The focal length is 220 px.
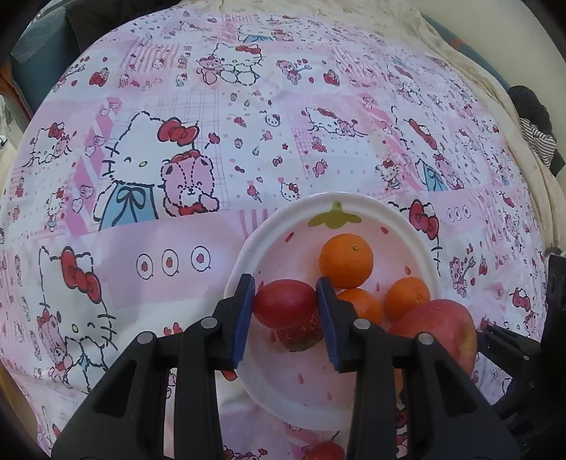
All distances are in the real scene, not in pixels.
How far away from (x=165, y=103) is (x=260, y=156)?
5.11 inches

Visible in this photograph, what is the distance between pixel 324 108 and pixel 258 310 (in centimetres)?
23.3

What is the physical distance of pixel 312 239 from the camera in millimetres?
178

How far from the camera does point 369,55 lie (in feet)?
1.051

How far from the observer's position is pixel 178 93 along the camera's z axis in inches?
7.49

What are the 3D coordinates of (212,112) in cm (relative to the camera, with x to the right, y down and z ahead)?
(-7.3, -11.7, 19.1)

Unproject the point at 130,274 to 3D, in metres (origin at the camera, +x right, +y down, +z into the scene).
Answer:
(-0.112, 0.034, 0.126)

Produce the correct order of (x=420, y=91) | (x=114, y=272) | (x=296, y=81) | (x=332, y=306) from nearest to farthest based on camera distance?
(x=332, y=306)
(x=114, y=272)
(x=296, y=81)
(x=420, y=91)

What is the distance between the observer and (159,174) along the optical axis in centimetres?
14.6

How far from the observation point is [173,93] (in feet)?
0.620

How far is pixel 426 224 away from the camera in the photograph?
199 millimetres

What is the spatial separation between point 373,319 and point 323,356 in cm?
5.2

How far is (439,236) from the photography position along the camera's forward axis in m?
0.200

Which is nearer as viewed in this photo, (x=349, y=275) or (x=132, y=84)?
(x=349, y=275)

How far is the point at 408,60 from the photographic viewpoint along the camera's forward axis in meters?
0.406

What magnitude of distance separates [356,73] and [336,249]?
305mm

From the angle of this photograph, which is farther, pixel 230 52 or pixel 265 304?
pixel 230 52

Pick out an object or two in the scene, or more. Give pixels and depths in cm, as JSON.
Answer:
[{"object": "strawberry", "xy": [301, 335], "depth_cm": 12.9}, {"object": "white plate", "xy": [389, 245], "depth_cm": 19.0}, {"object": "small red fruit", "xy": [284, 302], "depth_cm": 10.5}]
